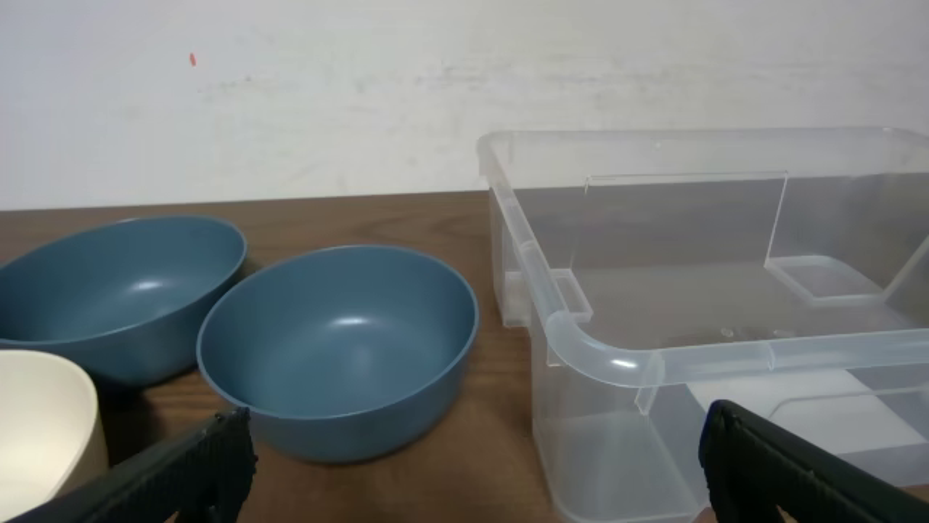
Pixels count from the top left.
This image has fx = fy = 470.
> how far do I still have to push forward to be even with the container at (711, 262)
A rough figure will do. Reply in plain English.
The container at (711, 262): 0.33 metres.
> What would it take, sideways and vertically, for the arm to point at the white bowl at (52, 445)? A rough figure will do. Reply in plain English.
0.23 metres left and 0.14 metres down, roughly.
> How far is the container at (711, 262) laterally from where the fingertips are? A rough figure will do. Reply in plain English.
0.23 metres right to line up with the container at (711, 262).
